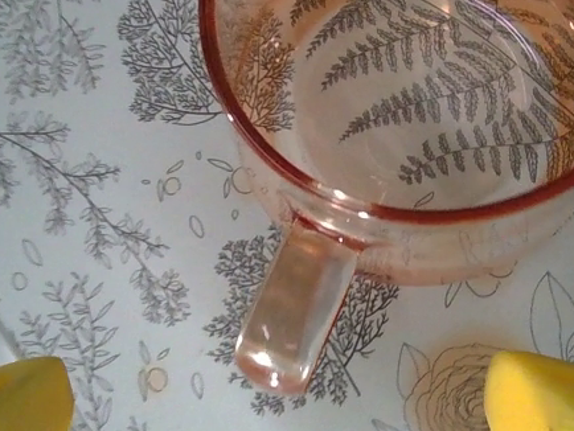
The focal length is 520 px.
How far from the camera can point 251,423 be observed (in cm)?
16.6

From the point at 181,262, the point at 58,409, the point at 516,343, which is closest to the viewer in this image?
the point at 58,409

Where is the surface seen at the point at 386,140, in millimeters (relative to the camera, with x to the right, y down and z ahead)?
(31, -24, 163)

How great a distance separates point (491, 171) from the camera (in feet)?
0.51

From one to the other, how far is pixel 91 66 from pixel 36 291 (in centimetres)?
8.4

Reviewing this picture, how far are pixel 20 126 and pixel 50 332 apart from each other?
0.252 ft

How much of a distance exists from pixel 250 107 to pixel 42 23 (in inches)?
3.58

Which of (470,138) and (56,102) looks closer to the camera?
(470,138)

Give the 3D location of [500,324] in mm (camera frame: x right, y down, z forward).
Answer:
(62, 32, 154)

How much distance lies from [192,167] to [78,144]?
1.78 inches

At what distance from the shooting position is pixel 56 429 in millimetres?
90

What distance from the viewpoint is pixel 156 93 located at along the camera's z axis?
179 mm

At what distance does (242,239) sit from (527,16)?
11.4cm

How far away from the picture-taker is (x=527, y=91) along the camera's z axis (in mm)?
156

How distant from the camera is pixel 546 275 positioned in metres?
0.15

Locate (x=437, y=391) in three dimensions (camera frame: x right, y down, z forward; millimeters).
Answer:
(44, 52, 156)

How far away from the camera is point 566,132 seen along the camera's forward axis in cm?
15.3

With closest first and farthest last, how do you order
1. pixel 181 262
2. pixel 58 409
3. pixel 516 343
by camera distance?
pixel 58 409 < pixel 516 343 < pixel 181 262

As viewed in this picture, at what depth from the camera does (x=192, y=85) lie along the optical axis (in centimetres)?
17.6

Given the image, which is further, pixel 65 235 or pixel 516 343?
pixel 65 235

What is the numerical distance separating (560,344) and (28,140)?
7.45 inches

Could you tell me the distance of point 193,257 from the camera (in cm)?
17.3

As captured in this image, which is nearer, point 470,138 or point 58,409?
point 58,409
